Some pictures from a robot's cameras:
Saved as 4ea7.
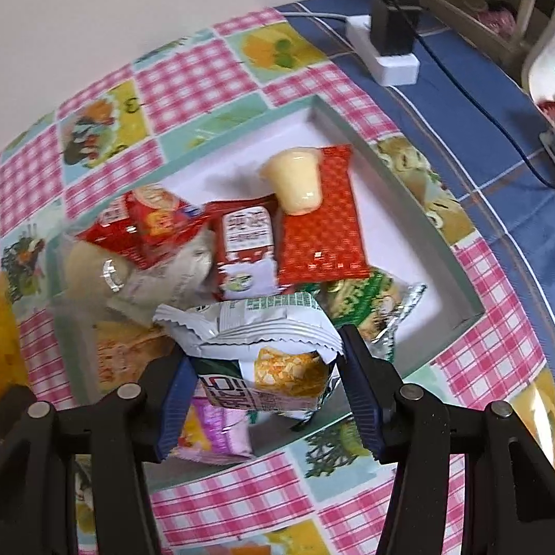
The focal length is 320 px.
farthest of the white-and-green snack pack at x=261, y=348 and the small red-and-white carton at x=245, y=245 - the small red-and-white carton
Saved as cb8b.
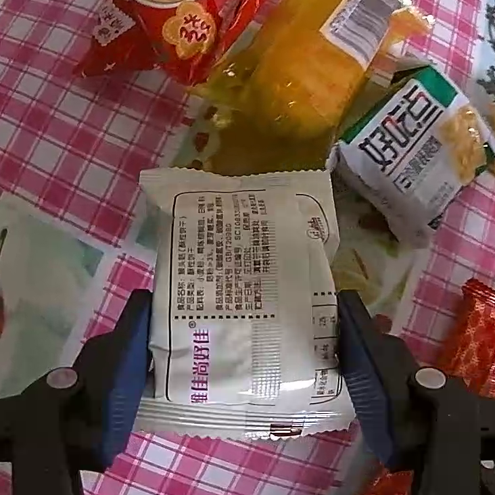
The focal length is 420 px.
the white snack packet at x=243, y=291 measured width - 0.049 m
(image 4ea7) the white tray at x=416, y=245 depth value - 0.222 m
